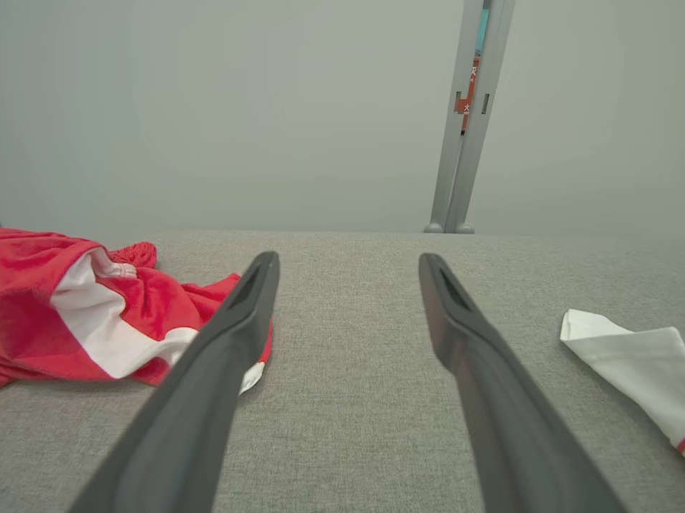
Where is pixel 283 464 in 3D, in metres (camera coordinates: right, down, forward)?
(-0.031, 0.110, 0.186)

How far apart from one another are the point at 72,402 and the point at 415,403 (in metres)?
0.21

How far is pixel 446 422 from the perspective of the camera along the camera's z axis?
0.21m

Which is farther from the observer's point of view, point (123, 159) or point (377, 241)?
point (123, 159)

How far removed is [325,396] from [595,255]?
0.35 metres

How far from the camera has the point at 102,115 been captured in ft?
1.99

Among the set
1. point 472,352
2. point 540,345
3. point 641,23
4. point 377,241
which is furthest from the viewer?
point 641,23

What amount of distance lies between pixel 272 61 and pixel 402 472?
0.60 m

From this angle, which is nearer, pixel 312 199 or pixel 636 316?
pixel 636 316

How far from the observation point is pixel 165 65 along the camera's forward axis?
1.862 feet

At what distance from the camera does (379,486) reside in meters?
0.18

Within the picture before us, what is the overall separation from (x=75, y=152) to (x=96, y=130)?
6.9 cm

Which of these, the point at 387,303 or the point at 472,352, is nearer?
the point at 472,352

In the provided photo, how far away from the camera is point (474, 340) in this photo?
0.08 meters

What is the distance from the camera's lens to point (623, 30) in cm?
54.9

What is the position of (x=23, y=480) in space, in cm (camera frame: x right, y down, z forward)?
(-16.8, 11.9, 17.3)

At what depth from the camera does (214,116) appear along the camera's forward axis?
2.010ft

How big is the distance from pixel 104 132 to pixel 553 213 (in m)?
0.89

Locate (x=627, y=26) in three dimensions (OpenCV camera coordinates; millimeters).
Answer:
(470, -380, 546)

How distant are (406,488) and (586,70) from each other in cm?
70.9

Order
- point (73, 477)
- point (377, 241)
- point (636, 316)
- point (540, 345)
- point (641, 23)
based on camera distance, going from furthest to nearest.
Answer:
1. point (641, 23)
2. point (377, 241)
3. point (636, 316)
4. point (540, 345)
5. point (73, 477)

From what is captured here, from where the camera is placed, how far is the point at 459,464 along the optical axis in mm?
188

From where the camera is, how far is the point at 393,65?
0.58 meters
